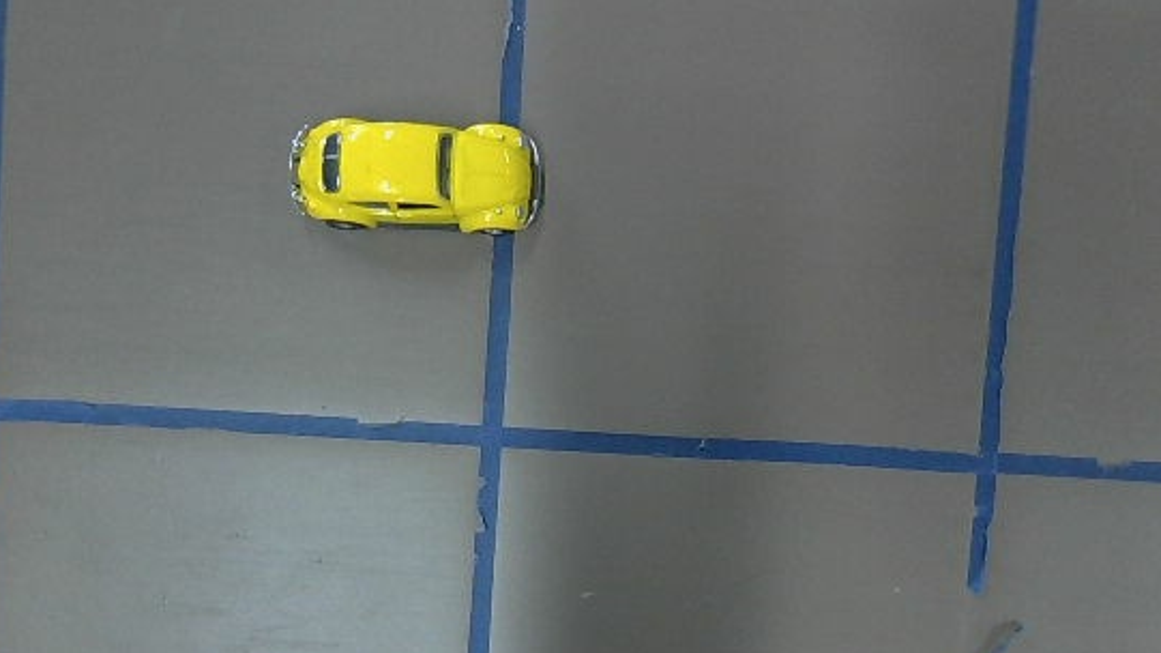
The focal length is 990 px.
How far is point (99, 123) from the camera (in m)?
0.47
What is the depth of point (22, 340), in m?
0.47
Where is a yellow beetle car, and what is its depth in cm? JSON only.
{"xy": [359, 172], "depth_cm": 43.6}
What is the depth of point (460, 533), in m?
0.48
